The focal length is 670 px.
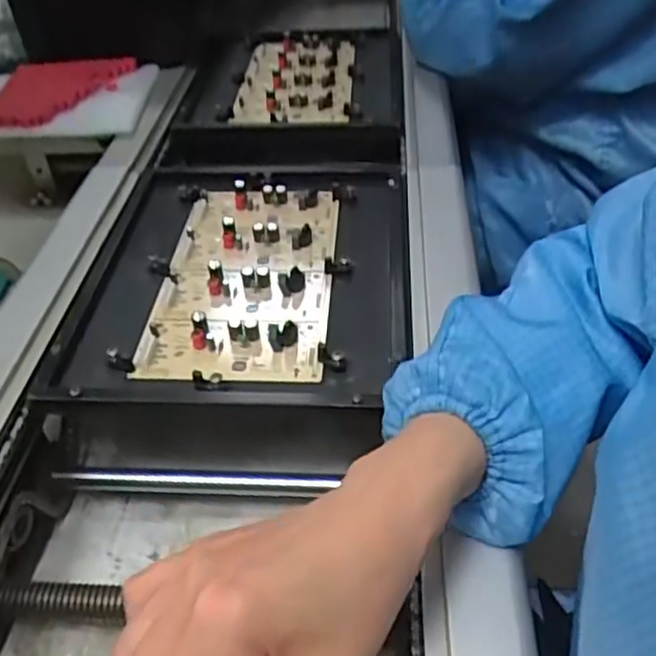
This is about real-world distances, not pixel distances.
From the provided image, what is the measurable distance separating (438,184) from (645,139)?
0.339 meters

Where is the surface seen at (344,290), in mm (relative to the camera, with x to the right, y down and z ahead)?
(12, -28, 493)

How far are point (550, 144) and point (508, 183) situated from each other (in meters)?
0.069

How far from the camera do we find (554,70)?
0.794m

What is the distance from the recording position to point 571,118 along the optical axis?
2.716 ft

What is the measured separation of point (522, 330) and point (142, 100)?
515 millimetres

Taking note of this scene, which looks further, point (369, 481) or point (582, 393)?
point (582, 393)

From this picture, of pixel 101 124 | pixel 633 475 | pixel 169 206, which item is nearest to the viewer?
pixel 633 475

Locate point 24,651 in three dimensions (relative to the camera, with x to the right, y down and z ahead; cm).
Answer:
(-18.4, 19.6, 40.7)

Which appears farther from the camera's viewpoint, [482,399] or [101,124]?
[101,124]

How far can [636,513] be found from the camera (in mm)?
235

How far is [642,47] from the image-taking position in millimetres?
769

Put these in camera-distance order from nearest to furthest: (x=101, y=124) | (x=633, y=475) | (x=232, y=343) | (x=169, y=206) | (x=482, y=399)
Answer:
(x=633, y=475), (x=482, y=399), (x=232, y=343), (x=169, y=206), (x=101, y=124)

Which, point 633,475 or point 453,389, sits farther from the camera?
point 453,389

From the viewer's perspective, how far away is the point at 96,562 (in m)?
0.448

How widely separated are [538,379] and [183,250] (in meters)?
0.302

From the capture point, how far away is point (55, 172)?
0.758 meters

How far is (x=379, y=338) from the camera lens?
1.487 feet

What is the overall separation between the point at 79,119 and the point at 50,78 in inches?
3.22

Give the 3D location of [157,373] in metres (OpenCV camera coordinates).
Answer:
(-0.109, 0.029, 0.430)

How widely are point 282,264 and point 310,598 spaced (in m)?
0.314

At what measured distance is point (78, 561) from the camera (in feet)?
1.473

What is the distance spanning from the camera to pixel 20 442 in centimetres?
40.2
